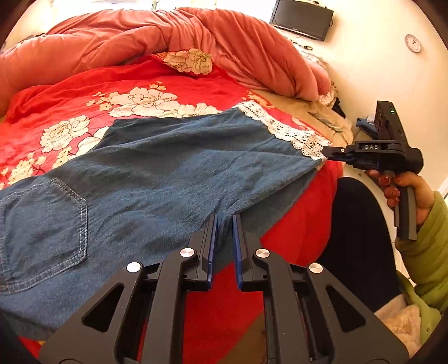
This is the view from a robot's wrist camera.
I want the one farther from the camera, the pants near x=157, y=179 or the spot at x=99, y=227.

The pants near x=157, y=179 lies farther out.

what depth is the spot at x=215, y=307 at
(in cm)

Somewhere near 10.3 cm.

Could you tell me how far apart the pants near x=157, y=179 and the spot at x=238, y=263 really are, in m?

Close to 0.115 m.

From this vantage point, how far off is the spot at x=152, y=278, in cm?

Roughly 6.6 cm.

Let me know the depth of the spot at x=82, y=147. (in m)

It's 0.186 m away.

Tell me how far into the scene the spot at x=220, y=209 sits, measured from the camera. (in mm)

Somewhere near 145 mm.

